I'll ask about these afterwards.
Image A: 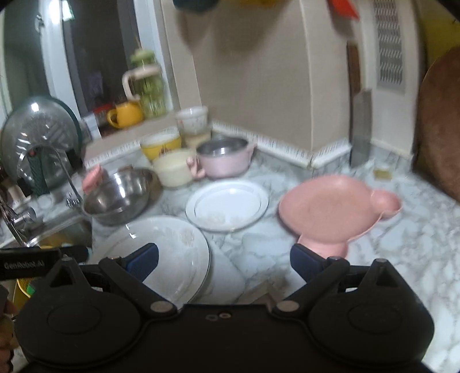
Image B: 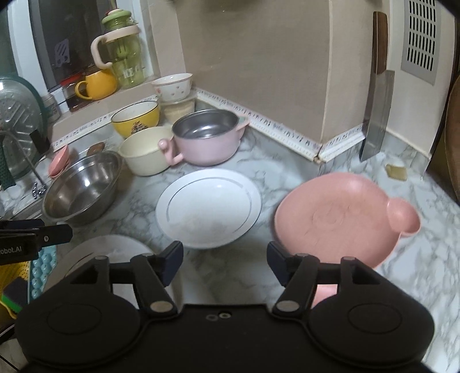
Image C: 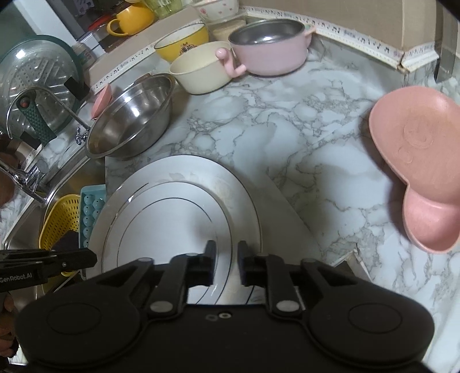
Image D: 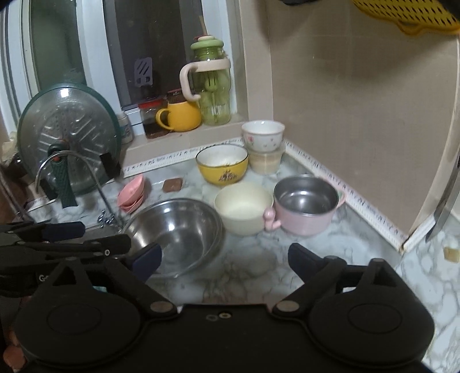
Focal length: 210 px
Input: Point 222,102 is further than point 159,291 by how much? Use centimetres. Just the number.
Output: 23
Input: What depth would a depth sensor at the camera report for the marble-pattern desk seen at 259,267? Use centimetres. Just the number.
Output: 35
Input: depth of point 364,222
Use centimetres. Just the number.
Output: 34
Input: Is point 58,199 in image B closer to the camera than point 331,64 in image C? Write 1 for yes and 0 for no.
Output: 0
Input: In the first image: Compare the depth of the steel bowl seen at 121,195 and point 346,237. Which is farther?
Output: steel bowl seen at 121,195
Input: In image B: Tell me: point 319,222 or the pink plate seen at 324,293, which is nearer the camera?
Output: pink plate seen at 324,293
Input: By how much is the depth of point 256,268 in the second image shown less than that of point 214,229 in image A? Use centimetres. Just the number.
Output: 11
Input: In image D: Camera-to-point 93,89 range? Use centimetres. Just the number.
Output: 37
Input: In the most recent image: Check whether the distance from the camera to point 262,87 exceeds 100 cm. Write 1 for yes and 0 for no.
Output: 0
